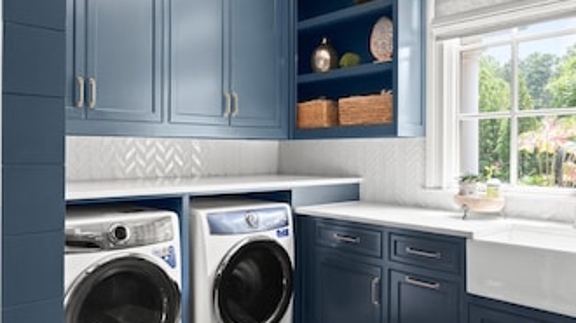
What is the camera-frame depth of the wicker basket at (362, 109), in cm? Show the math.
Edge pixels: (337, 111), (393, 107)
Physical size across the line of sight ≈ 33.9 cm
Size in the image = √((393 - 337)² + (111 - 107)²) = 56 px
Focal length ≈ 500 px
Depth = focal length × physical size / size in the image = 500 × 33.9 / 56 = 302.7 cm
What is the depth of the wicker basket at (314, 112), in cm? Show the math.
Edge pixels: (296, 114), (338, 114)
Physical size across the line of sight ≈ 27.6 cm
Size in the image = 338 - 296 = 42 px
Depth = focal length × physical size / size in the image = 500 × 27.6 / 42 = 328.6 cm
